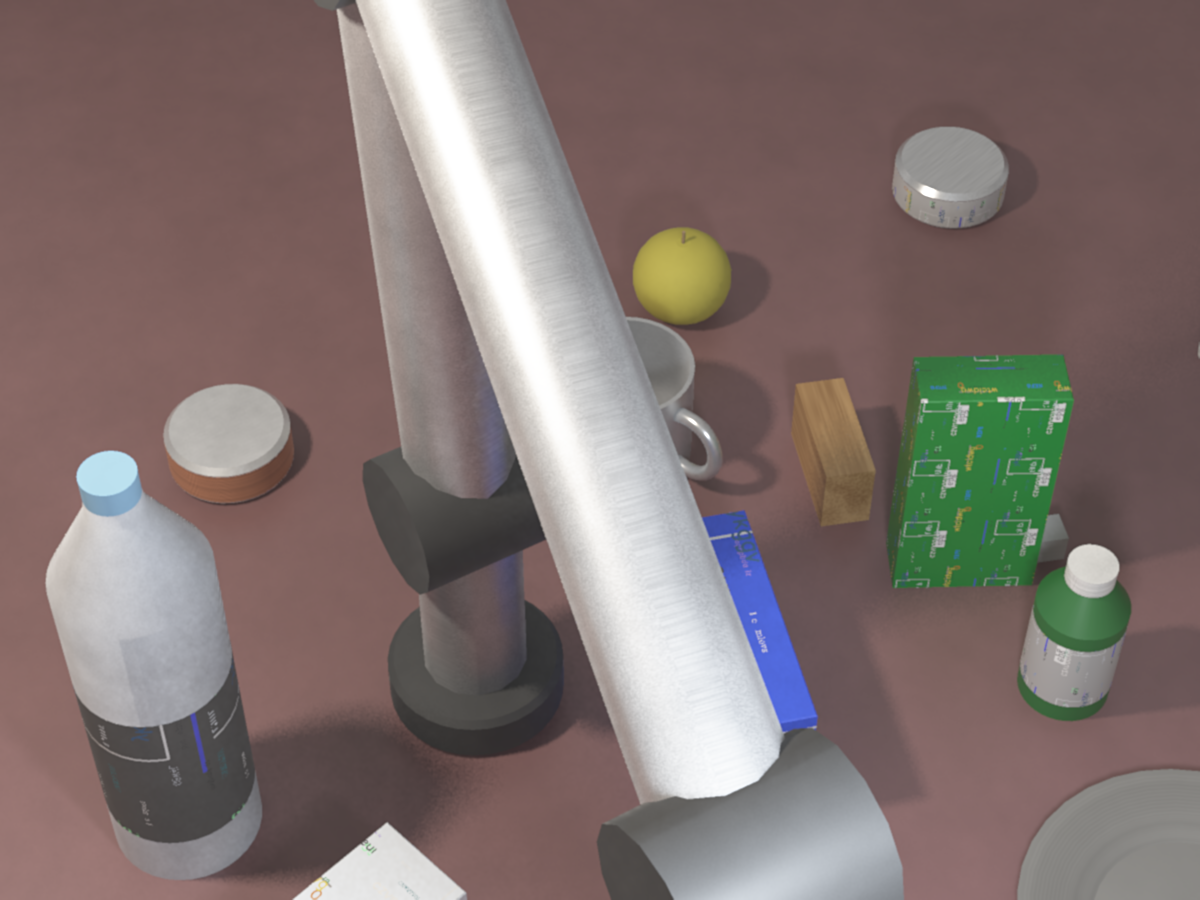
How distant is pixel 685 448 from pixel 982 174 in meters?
0.35

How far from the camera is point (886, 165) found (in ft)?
5.82

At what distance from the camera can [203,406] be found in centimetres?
155.1

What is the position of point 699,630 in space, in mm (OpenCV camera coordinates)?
(39, 71, 898)

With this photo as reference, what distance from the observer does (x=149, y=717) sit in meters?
1.22

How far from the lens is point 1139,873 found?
134.3cm

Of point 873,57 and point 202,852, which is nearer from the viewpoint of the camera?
point 202,852

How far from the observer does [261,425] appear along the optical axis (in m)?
1.54

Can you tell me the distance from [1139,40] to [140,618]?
106.9 centimetres

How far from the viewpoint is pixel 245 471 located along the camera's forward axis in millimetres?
1516

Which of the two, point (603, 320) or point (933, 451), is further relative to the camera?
point (933, 451)

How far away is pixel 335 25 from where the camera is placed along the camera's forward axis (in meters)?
1.89

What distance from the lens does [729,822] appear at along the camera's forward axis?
34.02 inches

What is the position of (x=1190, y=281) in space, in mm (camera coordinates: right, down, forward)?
(436, -124, 1686)

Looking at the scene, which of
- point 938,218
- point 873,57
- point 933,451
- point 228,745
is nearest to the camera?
point 228,745

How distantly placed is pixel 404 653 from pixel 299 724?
0.08 m

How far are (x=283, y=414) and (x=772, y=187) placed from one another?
1.449 ft
